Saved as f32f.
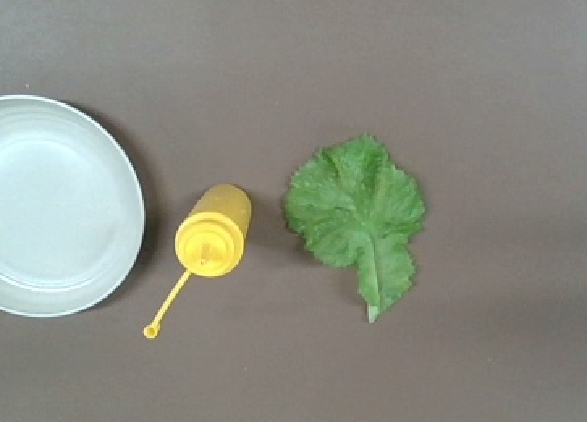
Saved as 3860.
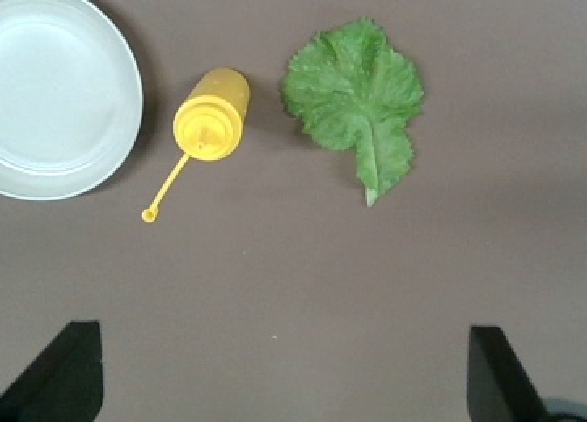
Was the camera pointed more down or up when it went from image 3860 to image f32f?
up

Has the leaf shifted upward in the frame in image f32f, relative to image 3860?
no

